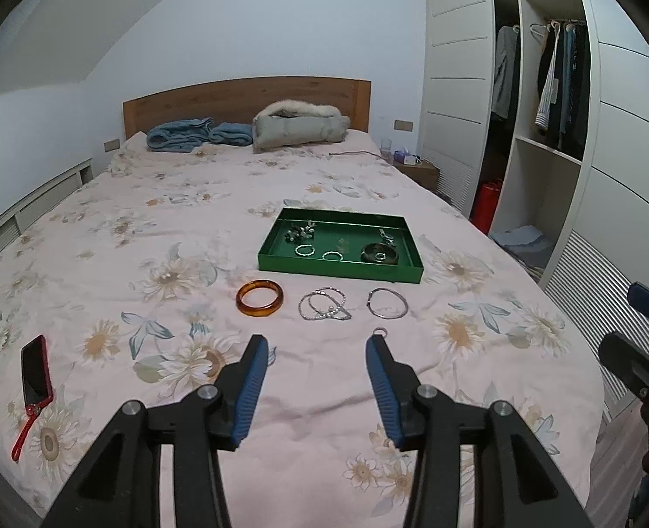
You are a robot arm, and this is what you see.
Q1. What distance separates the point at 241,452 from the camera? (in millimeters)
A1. Close to 219 mm.

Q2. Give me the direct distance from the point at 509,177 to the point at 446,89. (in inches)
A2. approx 32.1 in

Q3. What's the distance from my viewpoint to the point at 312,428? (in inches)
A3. I'd say 9.9 in.

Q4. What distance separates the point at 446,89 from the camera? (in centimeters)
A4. Approximately 147.3 cm.

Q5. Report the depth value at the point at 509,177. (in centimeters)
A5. Around 121.6 cm.

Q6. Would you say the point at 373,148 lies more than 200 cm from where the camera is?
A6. No

